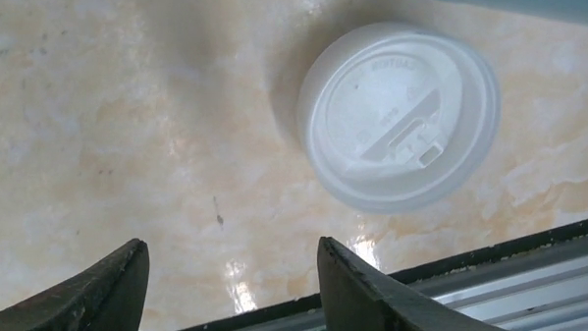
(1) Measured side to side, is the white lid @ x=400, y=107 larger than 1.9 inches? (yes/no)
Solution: Yes.
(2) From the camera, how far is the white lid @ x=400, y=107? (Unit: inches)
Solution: 8.2 inches.
